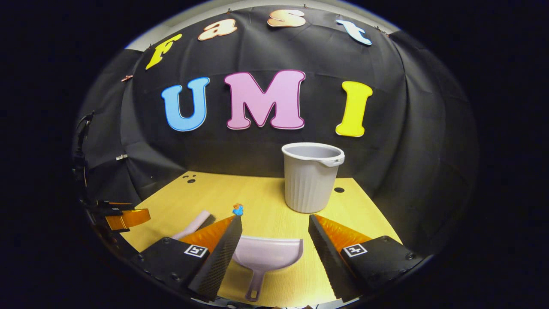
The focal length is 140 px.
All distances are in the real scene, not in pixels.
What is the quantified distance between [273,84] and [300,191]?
0.529 m

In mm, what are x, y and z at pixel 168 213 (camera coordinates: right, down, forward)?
(-455, 267, 407)

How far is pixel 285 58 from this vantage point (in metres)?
0.493

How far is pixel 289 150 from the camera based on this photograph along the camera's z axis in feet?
1.782

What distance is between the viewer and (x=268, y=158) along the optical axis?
71.3cm

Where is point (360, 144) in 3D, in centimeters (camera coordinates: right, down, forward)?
(46.1, -8.2, 63.4)

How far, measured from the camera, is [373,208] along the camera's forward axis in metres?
0.437

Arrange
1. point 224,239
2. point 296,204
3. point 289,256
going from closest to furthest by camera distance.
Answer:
point 224,239 → point 289,256 → point 296,204

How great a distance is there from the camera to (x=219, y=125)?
650 mm

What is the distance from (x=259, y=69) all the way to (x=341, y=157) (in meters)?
0.559

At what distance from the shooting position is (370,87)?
1.633 feet

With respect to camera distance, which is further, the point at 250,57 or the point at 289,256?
the point at 250,57

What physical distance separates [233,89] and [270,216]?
648 mm

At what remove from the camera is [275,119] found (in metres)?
0.620

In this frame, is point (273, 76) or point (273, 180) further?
point (273, 180)

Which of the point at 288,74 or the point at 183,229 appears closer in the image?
the point at 183,229

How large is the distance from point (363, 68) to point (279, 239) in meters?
0.953

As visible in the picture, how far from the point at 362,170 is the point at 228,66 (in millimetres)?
967

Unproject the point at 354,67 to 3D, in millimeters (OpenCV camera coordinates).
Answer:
(413, -537, 472)

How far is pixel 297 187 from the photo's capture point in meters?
0.453

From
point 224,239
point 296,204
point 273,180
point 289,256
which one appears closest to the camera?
point 224,239

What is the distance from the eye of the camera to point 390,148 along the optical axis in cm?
61.6

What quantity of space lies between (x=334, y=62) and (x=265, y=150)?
2.114ft
